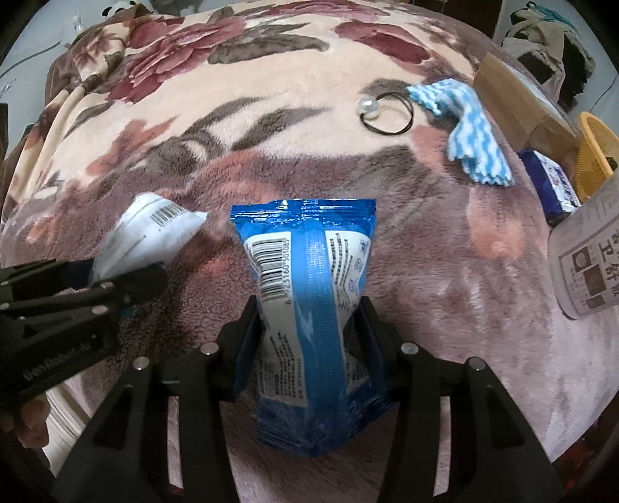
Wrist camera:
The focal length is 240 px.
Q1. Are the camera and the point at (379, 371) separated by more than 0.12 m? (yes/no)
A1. no

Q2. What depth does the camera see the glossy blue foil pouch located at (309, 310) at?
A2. 0.080 m

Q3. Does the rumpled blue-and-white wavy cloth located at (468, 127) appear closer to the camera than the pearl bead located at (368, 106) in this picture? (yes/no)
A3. yes

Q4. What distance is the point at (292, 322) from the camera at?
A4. 0.081 m

